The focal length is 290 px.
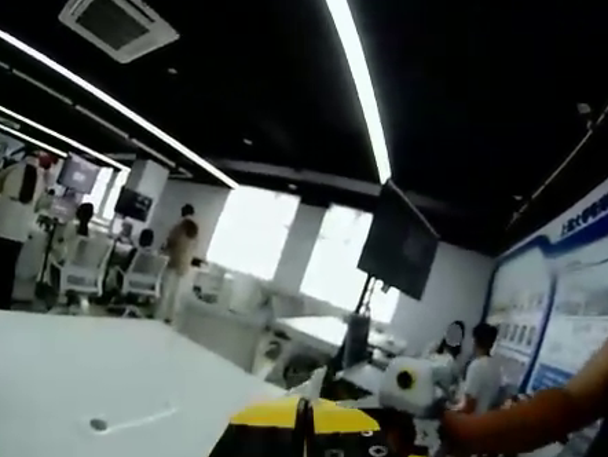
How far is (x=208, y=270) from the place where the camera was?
15.358 ft

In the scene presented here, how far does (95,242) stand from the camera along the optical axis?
221.4 cm

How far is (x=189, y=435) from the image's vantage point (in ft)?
1.60

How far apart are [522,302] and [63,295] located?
4.75 m

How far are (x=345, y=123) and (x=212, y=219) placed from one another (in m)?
3.70

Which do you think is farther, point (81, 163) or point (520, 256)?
point (520, 256)

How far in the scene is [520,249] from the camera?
3.02 metres

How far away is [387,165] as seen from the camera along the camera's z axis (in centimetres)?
286.3

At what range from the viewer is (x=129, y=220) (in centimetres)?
339.4

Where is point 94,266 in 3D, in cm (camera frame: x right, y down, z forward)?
(-197.8, 29.5, 221.3)

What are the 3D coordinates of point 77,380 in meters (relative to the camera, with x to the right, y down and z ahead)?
(-0.557, 0.347, 0.474)

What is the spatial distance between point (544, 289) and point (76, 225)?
173.44 inches

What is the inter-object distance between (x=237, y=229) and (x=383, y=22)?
181.45 inches

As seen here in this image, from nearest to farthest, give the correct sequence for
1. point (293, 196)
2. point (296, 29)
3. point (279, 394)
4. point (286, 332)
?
1. point (279, 394)
2. point (296, 29)
3. point (286, 332)
4. point (293, 196)

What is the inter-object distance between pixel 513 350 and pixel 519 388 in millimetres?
578

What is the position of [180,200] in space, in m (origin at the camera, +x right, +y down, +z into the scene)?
(-2.761, -0.683, 6.151)

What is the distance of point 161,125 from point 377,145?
10.927 ft

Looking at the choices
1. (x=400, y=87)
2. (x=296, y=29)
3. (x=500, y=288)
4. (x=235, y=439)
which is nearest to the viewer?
(x=235, y=439)

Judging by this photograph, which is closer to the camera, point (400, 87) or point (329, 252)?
point (400, 87)

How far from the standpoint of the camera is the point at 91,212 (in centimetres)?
228.1

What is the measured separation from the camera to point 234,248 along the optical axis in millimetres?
5426

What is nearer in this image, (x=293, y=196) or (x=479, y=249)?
(x=479, y=249)

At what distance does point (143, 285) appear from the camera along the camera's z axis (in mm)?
2913
